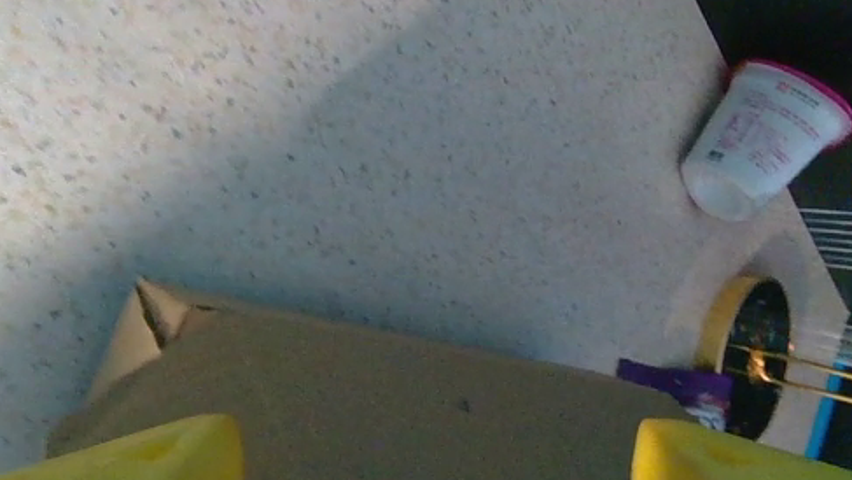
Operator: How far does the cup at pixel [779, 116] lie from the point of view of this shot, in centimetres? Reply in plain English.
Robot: It's roughly 48.8 centimeters from the lens.
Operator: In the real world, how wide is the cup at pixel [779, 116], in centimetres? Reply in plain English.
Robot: Looks like 7.2 centimeters.
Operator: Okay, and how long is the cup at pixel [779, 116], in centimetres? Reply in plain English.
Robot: 11.7 centimeters.
